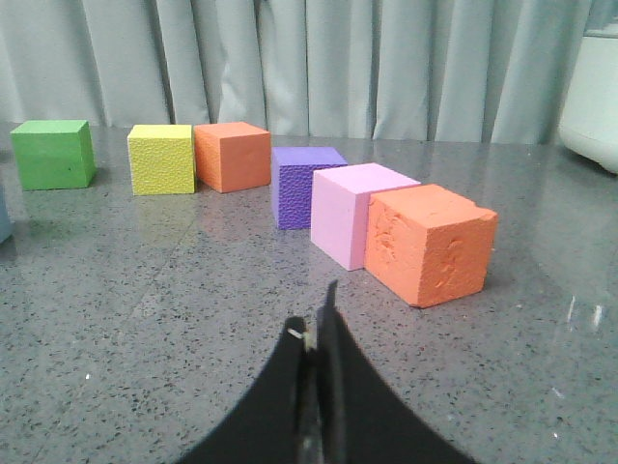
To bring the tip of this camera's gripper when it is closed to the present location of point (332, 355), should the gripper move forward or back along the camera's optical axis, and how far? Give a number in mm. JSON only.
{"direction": "back", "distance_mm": 24}

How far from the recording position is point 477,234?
1.006 feet

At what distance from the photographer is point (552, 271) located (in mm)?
365

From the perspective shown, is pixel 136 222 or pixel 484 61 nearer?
pixel 136 222

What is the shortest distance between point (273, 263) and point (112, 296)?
115 millimetres

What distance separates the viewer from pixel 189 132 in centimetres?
49.3

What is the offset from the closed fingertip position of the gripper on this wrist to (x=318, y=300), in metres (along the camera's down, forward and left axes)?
(0.021, 0.199, -0.005)

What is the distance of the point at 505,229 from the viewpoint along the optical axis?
439mm

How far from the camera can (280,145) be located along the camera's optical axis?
714 mm

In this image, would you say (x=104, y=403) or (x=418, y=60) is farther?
(x=418, y=60)

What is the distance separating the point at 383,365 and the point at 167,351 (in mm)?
119

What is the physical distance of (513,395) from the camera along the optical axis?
0.240 meters

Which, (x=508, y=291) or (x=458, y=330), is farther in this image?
(x=508, y=291)

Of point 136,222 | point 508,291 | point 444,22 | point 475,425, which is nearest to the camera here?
point 475,425

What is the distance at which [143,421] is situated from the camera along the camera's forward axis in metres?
0.218

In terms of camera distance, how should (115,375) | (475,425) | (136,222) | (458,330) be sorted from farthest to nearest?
(136,222)
(458,330)
(115,375)
(475,425)

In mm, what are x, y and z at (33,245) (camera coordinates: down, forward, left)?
(19, 378, 215)

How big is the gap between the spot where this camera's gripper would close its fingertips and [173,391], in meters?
0.146

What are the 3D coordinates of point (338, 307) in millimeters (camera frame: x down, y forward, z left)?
(57, 309, -21)

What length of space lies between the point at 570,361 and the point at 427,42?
56.1 centimetres

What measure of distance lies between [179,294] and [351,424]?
0.868ft

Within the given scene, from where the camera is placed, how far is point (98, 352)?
26.1 centimetres

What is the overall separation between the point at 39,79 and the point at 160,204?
0.450 m

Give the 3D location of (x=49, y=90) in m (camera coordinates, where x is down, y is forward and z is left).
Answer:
(-0.206, 0.761, 0.406)

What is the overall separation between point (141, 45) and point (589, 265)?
652mm

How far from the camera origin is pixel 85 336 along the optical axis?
0.273 m

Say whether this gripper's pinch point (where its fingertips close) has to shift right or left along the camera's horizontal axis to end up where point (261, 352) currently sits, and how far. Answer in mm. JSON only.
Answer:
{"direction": "left", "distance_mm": 28}
